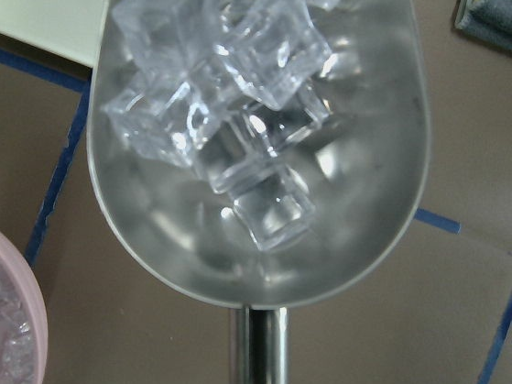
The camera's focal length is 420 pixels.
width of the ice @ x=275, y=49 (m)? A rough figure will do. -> 0.03 metres, roughly.
